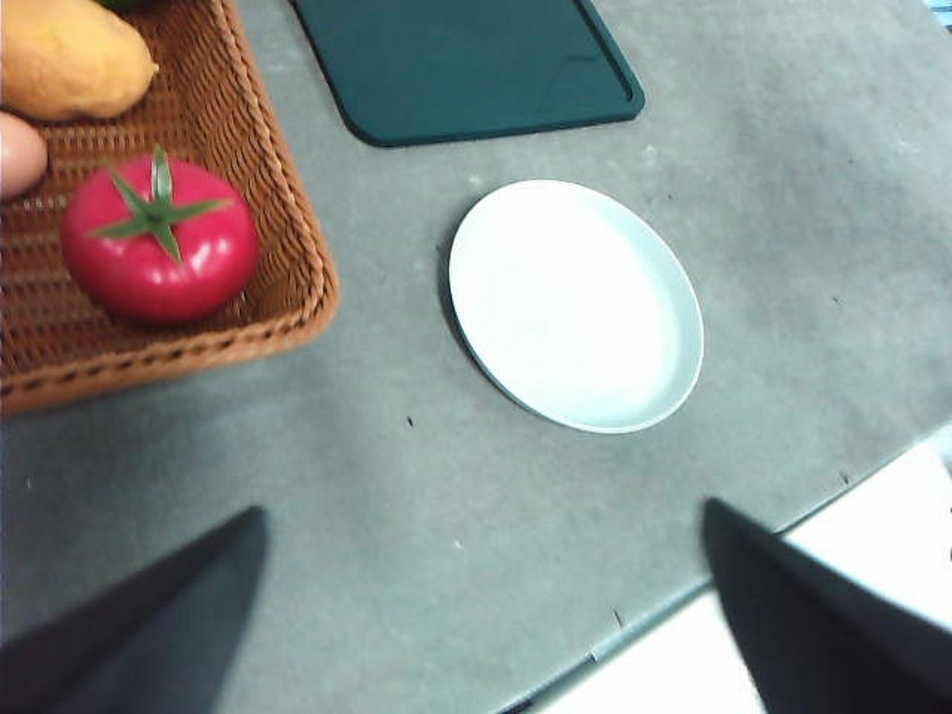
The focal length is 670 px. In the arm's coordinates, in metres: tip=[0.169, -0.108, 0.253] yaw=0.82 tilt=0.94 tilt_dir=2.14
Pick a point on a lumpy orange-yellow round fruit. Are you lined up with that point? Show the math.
Lumpy orange-yellow round fruit: pixel (78, 63)
Going straight down, the gripper lands at: (330, 674)
Offset right in the image ≈ -0.163 m
Offset up in the image ≈ 0.260 m
Image right, in the arm's axes = (cos(yaw), sin(yaw)) = (cos(0.82), sin(0.82)) = (0.682, 0.731)
Image up, in the arm's axes = (-sin(yaw), cos(yaw)) = (-0.731, 0.682)
Move = offset right * image right + offset up * image up = -0.163 * (0.682, 0.731) + 0.260 * (-0.731, 0.682) = (-0.301, 0.058) m
Goal = tip + move = (0.169, -0.108) + (-0.301, 0.058) = (-0.132, -0.050) m
Length of the move = sqrt((-0.301)^2 + 0.058^2) = 0.307 m
Lined up (within 0.02 m)? 0.307 >= 0.02, so no
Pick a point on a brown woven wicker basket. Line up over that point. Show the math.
Brown woven wicker basket: pixel (206, 110)
Going straight down, the gripper lands at: (330, 674)
Offset right in the image ≈ -0.109 m
Offset up in the image ≈ 0.283 m
Image right, in the arm's axes = (cos(yaw), sin(yaw)) = (cos(0.82), sin(0.82)) = (0.682, 0.731)
Image up, in the arm's axes = (-sin(yaw), cos(yaw)) = (-0.731, 0.682)
Move = offset right * image right + offset up * image up = -0.109 * (0.682, 0.731) + 0.283 * (-0.731, 0.682) = (-0.281, 0.113) m
Goal = tip + move = (0.169, -0.108) + (-0.281, 0.113) = (-0.112, 0.005) m
Length of the move = sqrt((-0.281)^2 + 0.113^2) = 0.303 m
Already lined up (within 0.02 m)? 0.303 >= 0.02, so no
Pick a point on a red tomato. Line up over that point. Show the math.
Red tomato: pixel (180, 253)
Going straight down, the gripper lands at: (330, 674)
Offset right in the image ≈ -0.094 m
Offset up in the image ≈ 0.155 m
Image right, in the arm's axes = (cos(yaw), sin(yaw)) = (cos(0.82), sin(0.82)) = (0.682, 0.731)
Image up, in the arm's axes = (-sin(yaw), cos(yaw)) = (-0.731, 0.682)
Move = offset right * image right + offset up * image up = -0.094 * (0.682, 0.731) + 0.155 * (-0.731, 0.682) = (-0.177, 0.037) m
Goal = tip + move = (0.169, -0.108) + (-0.177, 0.037) = (-0.008, -0.071) m
Length of the move = sqrt((-0.177)^2 + 0.037^2) = 0.181 m
Already lined up (within 0.02 m)? 0.181 >= 0.02, so no
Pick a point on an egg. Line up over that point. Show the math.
Egg: pixel (21, 142)
Going straight down, the gripper lands at: (330, 674)
Offset right in the image ≈ -0.179 m
Offset up in the image ≈ 0.218 m
Image right, in the arm's axes = (cos(yaw), sin(yaw)) = (cos(0.82), sin(0.82)) = (0.682, 0.731)
Image up, in the arm's axes = (-sin(yaw), cos(yaw)) = (-0.731, 0.682)
Move = offset right * image right + offset up * image up = -0.179 * (0.682, 0.731) + 0.218 * (-0.731, 0.682) = (-0.281, 0.018) m
Goal = tip + move = (0.169, -0.108) + (-0.281, 0.018) = (-0.112, -0.090) m
Length of the move = sqrt((-0.281)^2 + 0.018^2) = 0.282 m
Already lined up (within 0.02 m)? 0.282 >= 0.02, so no
